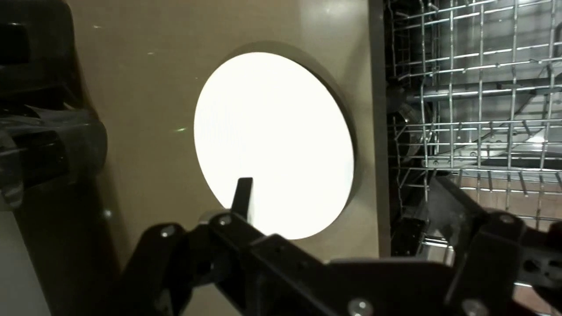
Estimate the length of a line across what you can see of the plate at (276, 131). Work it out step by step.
True size ≈ 19.8 cm
Edges: (199, 95), (350, 193)
Size in the image = √((350 - 199)² + (193 - 95)²) = 180 px
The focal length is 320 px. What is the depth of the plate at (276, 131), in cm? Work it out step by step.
Depth = focal length · true size / size in the image = 320 · 19.8 / 180 = 35.2 cm
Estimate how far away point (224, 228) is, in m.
0.110
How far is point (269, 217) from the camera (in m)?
0.372
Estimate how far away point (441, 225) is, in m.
0.149
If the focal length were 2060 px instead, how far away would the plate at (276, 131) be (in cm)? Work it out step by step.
Depth = focal length · true size / size in the image = 2060 · 19.8 / 180 = 226.6 cm
